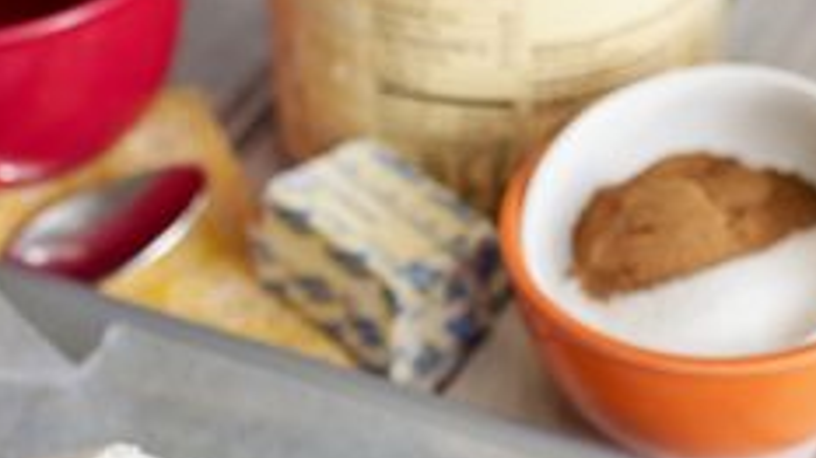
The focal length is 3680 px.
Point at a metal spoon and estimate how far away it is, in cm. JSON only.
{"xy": [110, 225], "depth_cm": 95.8}
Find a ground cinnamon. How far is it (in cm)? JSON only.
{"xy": [688, 222], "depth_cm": 87.9}
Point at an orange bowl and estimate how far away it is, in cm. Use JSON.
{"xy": [709, 382], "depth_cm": 86.1}
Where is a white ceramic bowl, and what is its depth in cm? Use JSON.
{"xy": [747, 138], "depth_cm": 92.9}
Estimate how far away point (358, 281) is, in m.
0.906
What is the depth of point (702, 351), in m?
0.871
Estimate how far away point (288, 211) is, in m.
0.914
